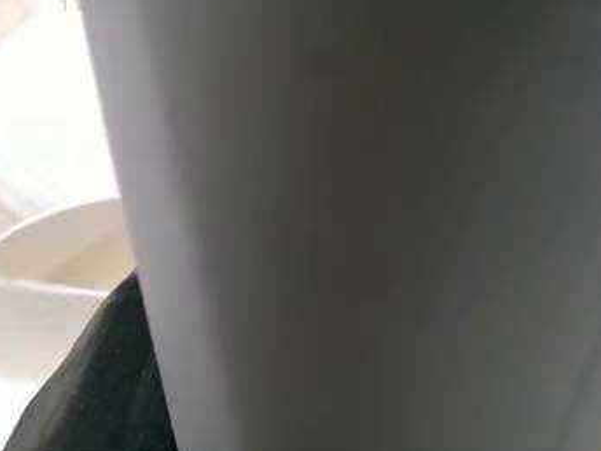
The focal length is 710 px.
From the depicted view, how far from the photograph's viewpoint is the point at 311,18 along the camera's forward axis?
0.041 metres

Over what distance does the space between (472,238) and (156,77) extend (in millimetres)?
24

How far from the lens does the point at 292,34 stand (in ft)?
0.137

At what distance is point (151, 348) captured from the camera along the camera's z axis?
0.066 meters

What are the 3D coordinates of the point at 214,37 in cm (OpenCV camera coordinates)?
(-0.6, -1.2, 4.4)

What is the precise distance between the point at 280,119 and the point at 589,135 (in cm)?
2.0

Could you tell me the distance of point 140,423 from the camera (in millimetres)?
61

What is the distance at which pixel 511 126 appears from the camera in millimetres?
44

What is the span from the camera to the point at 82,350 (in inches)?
2.72

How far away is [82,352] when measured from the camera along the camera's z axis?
68 millimetres

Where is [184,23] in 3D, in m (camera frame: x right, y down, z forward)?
(-0.008, -0.013, 0.045)

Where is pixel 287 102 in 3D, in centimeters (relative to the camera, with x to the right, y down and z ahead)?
(-0.1, -0.8, 4.4)

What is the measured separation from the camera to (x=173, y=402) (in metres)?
0.061

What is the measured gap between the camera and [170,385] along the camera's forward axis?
61mm

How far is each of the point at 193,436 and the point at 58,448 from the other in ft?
0.036
